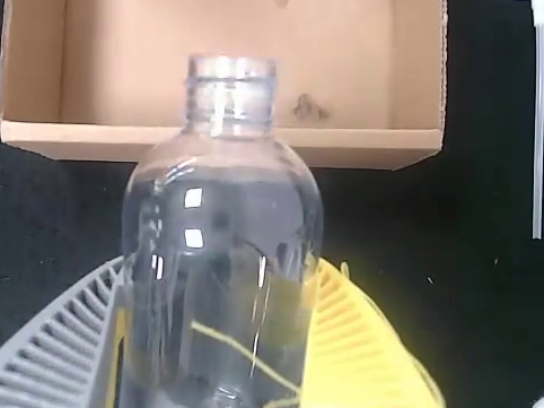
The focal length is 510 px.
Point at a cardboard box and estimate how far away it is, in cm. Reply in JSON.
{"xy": [103, 23], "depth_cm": 24.6}
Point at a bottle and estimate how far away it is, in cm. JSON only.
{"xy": [220, 317], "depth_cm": 9.9}
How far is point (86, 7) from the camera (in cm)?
24.7
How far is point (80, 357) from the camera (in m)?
0.093
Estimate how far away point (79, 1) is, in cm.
24.8
